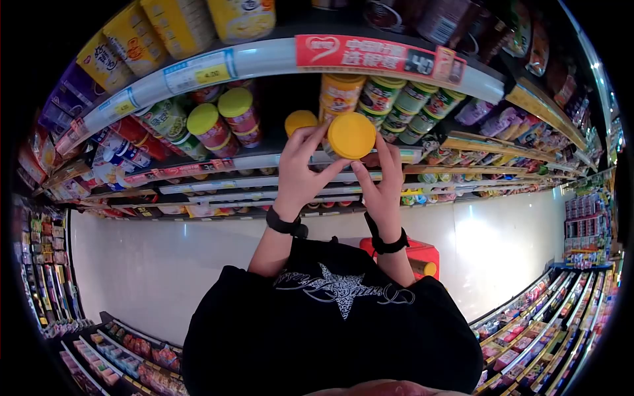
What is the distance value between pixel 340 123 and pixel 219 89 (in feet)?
0.796

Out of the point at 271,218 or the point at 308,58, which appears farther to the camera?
the point at 271,218

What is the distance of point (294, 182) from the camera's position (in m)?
0.276

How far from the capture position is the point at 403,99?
0.990ft

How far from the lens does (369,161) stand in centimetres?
32.3

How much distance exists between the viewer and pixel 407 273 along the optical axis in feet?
1.129

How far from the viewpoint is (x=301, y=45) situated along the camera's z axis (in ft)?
0.509

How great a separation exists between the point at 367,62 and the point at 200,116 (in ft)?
0.953

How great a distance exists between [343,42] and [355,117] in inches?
4.46

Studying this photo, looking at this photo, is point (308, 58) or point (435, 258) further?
point (435, 258)

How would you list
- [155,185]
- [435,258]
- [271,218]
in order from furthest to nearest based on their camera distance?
[435,258]
[155,185]
[271,218]

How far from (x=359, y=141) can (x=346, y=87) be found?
0.086 m

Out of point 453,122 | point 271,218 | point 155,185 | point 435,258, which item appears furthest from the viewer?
point 435,258

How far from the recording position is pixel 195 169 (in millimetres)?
426

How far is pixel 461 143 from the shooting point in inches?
15.43

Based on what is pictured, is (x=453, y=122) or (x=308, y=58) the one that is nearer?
(x=308, y=58)

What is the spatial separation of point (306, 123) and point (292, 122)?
0.094ft

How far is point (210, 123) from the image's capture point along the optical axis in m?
0.300

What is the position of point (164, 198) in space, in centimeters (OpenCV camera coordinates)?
(-91.1, -0.4, 91.0)

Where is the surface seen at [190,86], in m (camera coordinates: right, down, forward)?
(-0.153, -0.130, 0.171)

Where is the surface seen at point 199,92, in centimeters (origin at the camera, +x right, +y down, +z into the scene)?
(-21.6, -18.8, 27.4)

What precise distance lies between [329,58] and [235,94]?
21.3 centimetres

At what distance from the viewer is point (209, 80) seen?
170 mm
